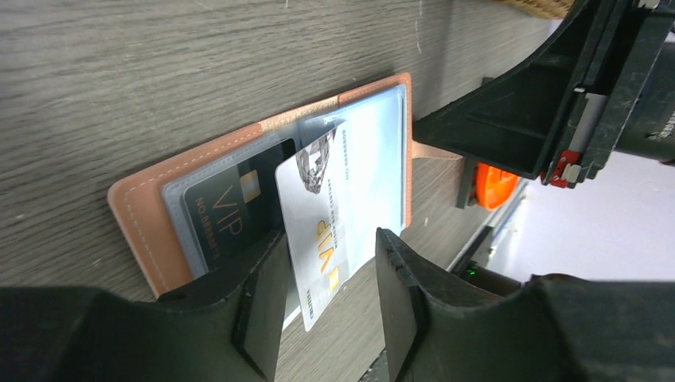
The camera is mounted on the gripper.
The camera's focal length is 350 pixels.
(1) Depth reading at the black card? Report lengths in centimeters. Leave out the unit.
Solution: 12.6
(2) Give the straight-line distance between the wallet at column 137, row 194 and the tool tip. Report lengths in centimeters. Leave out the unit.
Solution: 7.6
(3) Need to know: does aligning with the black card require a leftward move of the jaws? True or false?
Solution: true
